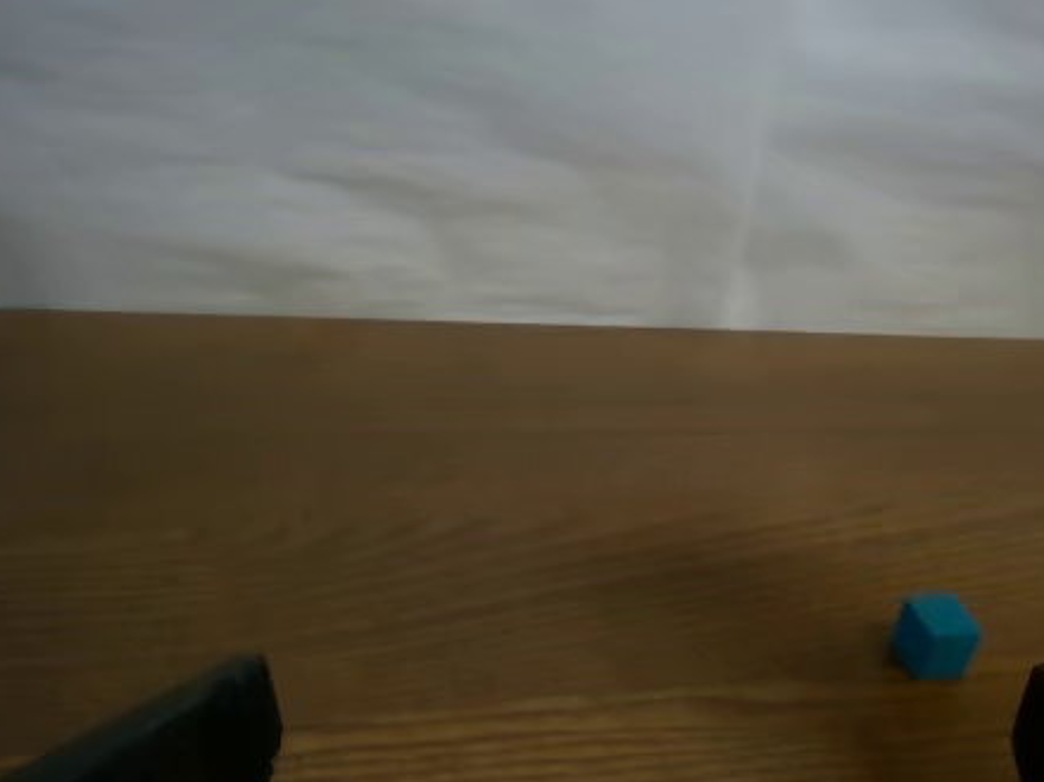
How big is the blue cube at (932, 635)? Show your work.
True span ≈ 3.8 cm
Opposite edges: (892, 635), (980, 635)
Span in the image = 980 − 892 = 88 px
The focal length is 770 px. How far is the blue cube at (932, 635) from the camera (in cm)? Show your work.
Distance from the camera = focal length × true span / span in the image = 770 × 3.8 / 88 = 33.2 cm
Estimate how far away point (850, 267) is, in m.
0.682
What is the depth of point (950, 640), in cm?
34.3
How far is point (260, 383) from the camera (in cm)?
50.1
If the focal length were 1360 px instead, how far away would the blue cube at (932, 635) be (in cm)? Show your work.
Distance from the camera = focal length × true span / span in the image = 1360 × 3.8 / 88 = 58.7 cm
